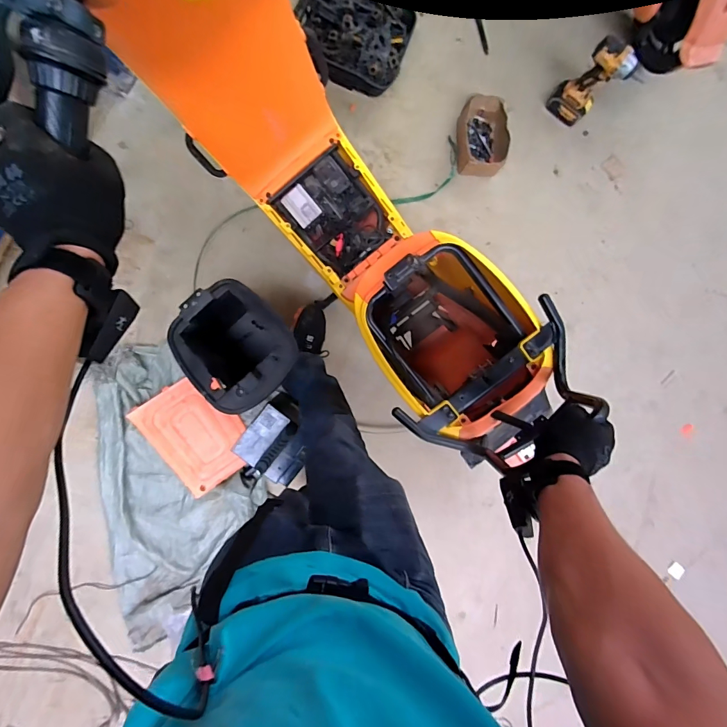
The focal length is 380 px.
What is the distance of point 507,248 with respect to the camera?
1.32 m

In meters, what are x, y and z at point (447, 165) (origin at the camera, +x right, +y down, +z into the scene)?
(0.275, -0.648, 1.257)

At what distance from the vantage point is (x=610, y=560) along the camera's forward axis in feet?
0.99

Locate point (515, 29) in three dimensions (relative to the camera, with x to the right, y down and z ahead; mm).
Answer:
(497, -1091, 1255)

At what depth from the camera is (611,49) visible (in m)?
1.04

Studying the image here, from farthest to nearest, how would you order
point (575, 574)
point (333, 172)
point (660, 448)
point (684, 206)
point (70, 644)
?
point (660, 448)
point (684, 206)
point (70, 644)
point (333, 172)
point (575, 574)

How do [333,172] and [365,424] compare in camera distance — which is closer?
[333,172]

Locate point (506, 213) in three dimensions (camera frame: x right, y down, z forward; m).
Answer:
(0.481, -0.505, 1.297)

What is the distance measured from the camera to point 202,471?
1171mm

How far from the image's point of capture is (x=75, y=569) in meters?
1.15

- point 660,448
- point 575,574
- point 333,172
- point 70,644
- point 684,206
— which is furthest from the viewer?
point 660,448

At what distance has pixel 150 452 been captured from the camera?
3.852 ft

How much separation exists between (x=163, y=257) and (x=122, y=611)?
1.10 metres

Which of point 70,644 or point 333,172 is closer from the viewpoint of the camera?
point 333,172

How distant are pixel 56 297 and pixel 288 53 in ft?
2.70

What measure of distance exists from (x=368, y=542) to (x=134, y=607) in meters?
1.08

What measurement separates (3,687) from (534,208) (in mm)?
2230

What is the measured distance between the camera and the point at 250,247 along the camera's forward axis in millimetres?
1229

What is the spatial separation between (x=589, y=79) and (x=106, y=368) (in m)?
1.68

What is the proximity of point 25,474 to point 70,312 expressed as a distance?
116mm

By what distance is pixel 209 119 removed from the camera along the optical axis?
86.0 cm

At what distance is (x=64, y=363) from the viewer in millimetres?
268
